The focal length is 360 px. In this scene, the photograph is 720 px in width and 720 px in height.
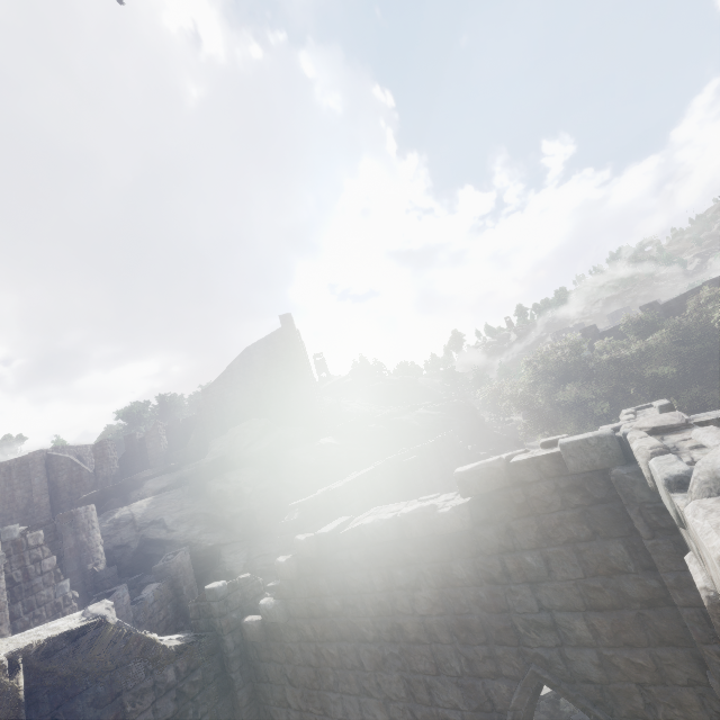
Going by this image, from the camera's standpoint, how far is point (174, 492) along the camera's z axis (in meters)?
27.0

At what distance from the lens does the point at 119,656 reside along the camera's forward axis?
673 centimetres

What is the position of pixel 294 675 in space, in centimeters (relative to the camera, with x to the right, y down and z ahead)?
(-134, 643, 733)

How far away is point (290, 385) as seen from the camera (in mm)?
35188

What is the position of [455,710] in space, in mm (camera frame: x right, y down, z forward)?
(1455, 5365, 5512)

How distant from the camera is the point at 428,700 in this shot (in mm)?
5754

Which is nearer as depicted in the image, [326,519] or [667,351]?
[326,519]

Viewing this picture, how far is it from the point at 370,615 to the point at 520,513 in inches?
134

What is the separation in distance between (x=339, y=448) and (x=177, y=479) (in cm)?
1326

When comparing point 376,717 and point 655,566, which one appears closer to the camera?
point 655,566

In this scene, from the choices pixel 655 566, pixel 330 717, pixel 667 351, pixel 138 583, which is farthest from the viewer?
pixel 667 351

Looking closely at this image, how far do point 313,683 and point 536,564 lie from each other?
5.28m

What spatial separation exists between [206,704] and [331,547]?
15.0ft

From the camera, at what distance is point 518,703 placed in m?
4.99

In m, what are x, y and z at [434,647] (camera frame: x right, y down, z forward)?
(1.19, 4.59, 5.75)

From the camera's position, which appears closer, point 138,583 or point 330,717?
point 330,717

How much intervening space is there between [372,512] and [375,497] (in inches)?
322

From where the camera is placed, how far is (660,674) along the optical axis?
4.25 metres

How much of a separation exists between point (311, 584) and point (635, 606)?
529cm

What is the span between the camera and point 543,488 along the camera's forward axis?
16.0 feet

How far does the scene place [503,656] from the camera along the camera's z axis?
5.19 meters

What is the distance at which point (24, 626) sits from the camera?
37.7ft

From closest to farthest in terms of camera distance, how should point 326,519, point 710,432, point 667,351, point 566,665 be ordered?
point 710,432
point 566,665
point 326,519
point 667,351
